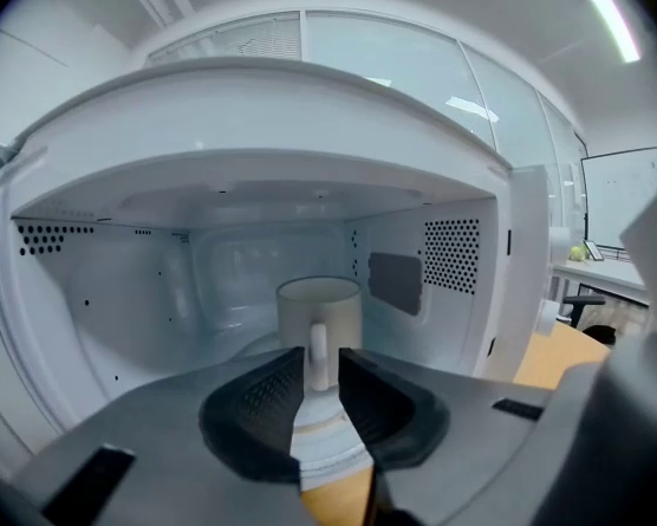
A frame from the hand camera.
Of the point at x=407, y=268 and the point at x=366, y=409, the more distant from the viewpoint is the point at x=407, y=268.
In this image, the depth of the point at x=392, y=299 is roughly 9.0 inches.
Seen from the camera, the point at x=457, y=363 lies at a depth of 5.5 inches.
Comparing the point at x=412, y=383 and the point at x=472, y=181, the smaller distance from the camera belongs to the point at x=412, y=383.
